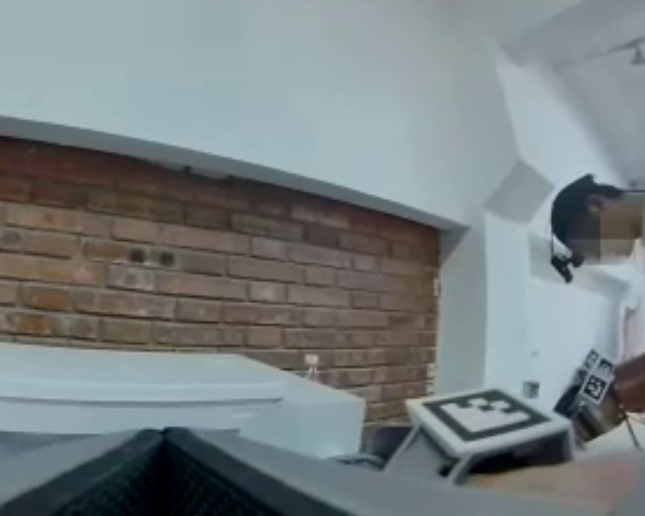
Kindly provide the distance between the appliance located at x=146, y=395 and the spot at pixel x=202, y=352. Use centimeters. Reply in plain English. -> About 54.8 cm apart.
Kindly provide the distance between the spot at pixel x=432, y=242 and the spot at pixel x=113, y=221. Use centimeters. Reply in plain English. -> About 118.1 cm apart.
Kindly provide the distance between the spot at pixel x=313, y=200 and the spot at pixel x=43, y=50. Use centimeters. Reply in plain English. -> About 81.6 cm apart.
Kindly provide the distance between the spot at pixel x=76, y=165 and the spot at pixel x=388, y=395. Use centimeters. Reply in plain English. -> About 118.4 cm apart.
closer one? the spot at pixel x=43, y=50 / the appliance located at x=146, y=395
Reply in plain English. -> The appliance located at x=146, y=395 is nearer the lens.
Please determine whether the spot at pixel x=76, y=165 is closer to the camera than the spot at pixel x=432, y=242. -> Yes
